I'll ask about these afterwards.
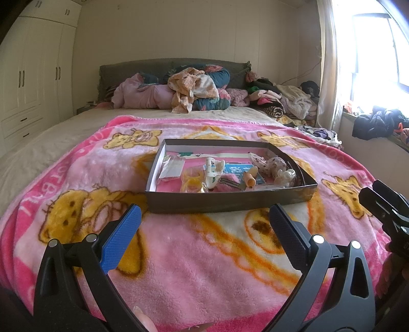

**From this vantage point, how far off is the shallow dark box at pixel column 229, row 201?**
22.3 cm.

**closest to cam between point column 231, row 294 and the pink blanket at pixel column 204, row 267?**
Point column 231, row 294.

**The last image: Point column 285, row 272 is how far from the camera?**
13.8 cm.

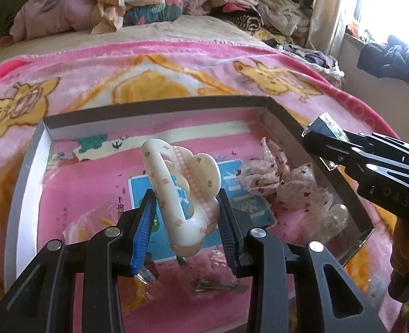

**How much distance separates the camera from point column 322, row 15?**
110.8 cm.

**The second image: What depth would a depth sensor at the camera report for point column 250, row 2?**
111.7 cm.

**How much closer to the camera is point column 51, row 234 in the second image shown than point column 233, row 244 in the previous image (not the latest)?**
5.2 cm.

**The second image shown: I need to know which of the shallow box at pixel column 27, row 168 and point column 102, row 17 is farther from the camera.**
Point column 102, row 17.

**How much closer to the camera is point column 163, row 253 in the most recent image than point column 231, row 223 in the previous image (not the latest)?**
7.0 cm.

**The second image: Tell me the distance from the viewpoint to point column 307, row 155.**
22.1 cm.

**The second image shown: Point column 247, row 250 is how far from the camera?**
7.7 cm.

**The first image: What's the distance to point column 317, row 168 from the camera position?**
38.0 cm.

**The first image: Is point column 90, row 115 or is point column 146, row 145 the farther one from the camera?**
Point column 90, row 115.

